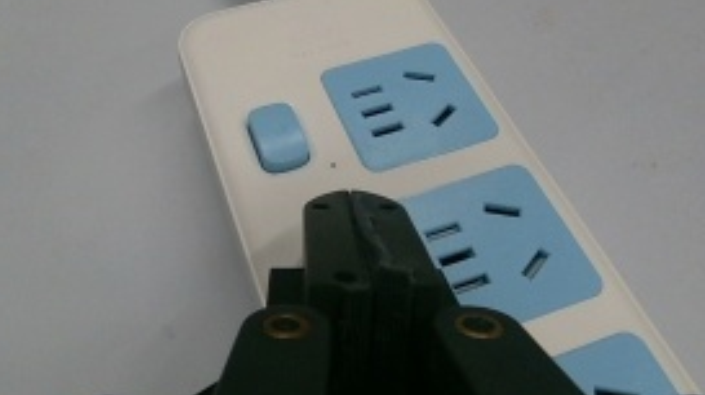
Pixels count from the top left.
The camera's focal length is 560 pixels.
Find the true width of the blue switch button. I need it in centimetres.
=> 1.2 cm.
